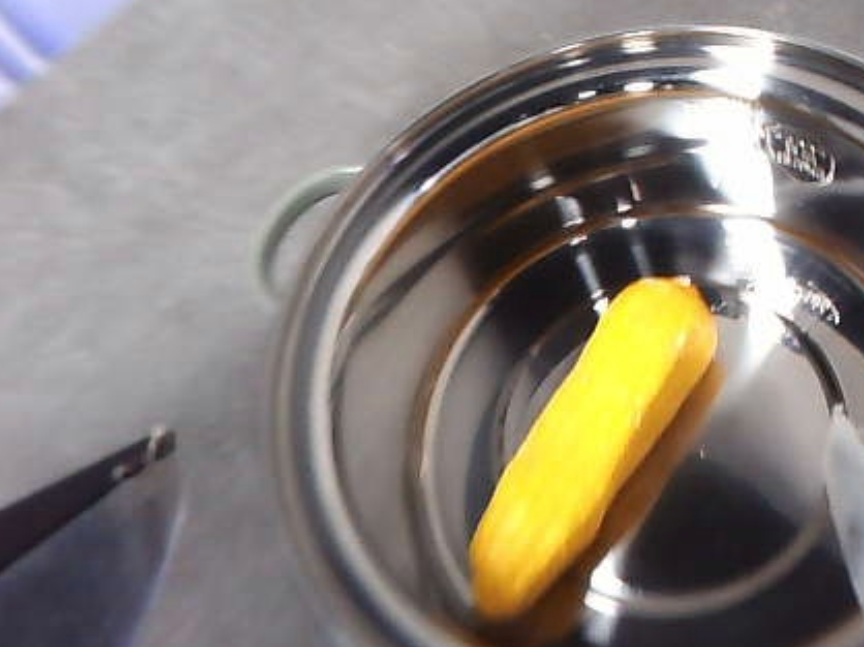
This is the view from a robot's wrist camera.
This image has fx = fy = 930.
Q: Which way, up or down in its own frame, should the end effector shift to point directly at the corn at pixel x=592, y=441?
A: down
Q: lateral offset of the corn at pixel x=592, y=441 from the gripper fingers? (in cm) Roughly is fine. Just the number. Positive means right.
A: +3
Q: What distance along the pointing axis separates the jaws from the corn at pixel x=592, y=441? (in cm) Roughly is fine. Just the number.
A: 16
